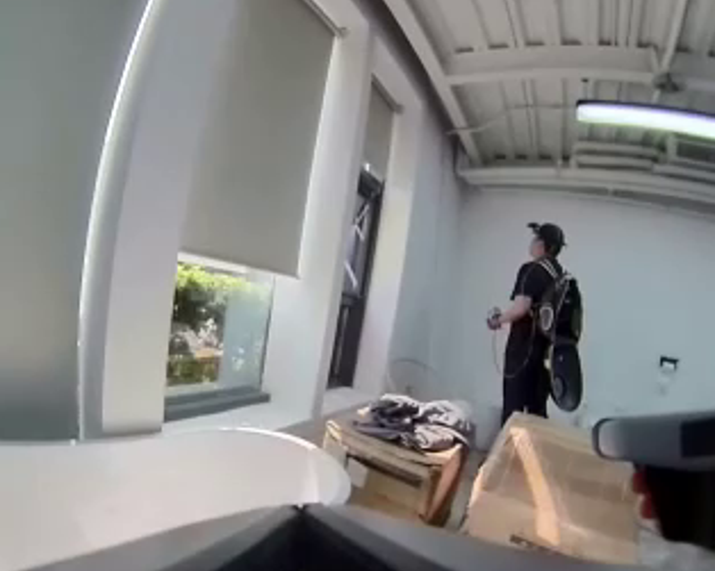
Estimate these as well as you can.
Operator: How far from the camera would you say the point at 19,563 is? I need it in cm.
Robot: The distance from the camera to the point at 19,563 comes out to 38 cm.
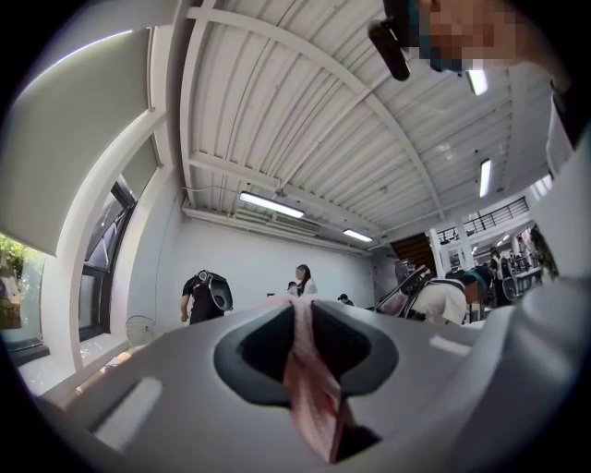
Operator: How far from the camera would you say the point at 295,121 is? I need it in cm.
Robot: The distance from the camera to the point at 295,121 comes out to 132 cm.
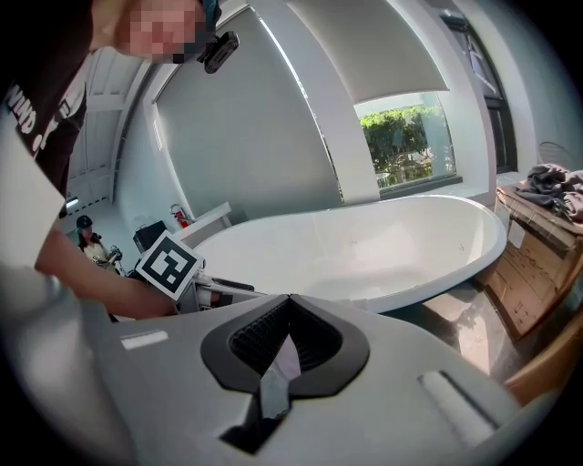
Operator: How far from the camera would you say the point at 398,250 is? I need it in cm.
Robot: The distance from the camera to the point at 398,250 comes out to 65 cm.
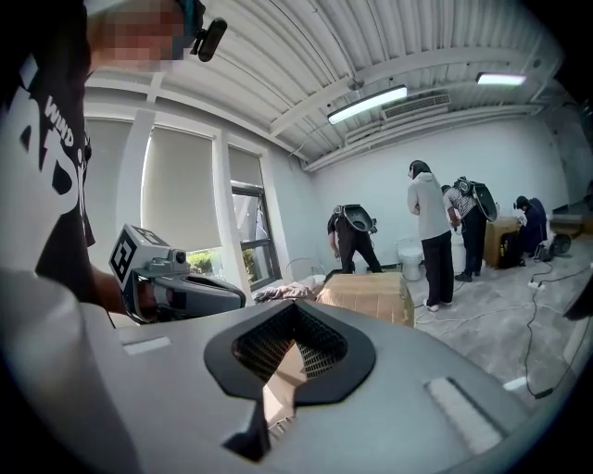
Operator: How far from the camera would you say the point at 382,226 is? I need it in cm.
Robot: The distance from the camera to the point at 382,226 comes out to 257 cm.
